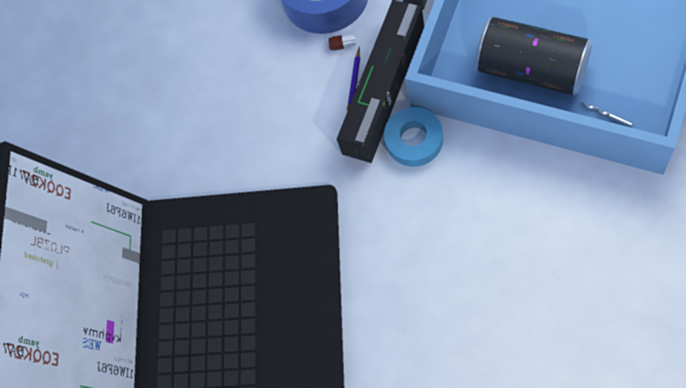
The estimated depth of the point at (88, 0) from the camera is 128.1 cm.
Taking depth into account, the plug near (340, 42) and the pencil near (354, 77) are 5.0 cm apart.
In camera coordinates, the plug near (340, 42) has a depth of 118.7 cm.
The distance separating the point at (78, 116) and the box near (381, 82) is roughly 39.4 cm.
